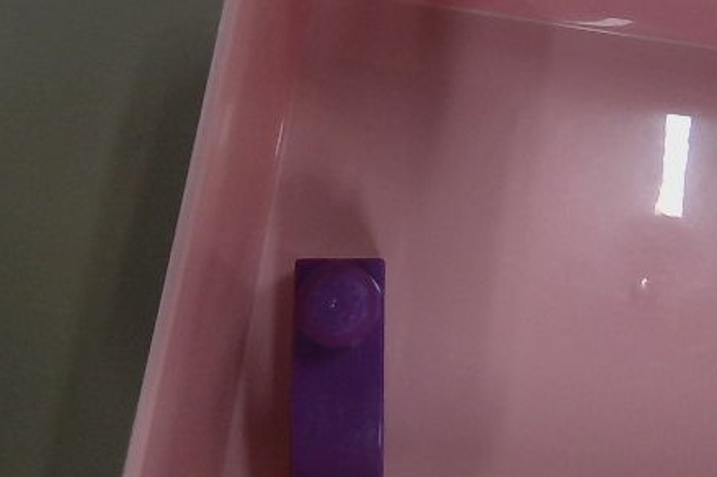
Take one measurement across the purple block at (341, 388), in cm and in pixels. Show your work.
Actual size: about 3.0 cm
Endpoints: (293, 388), (383, 389)
Size in pixels = sqrt((383 - 293)^2 + (389 - 388)^2) = 90 px
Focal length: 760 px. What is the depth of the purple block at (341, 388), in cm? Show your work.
Distance = focal length * actual size / size in pixels = 760 * 3.0 / 90 = 25.3 cm
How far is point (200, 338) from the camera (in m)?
0.224
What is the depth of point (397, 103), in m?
0.317
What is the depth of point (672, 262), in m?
0.309
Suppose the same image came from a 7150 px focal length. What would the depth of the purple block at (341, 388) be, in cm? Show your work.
Distance = focal length * actual size / size in pixels = 7150 * 3.0 / 90 = 238.3 cm
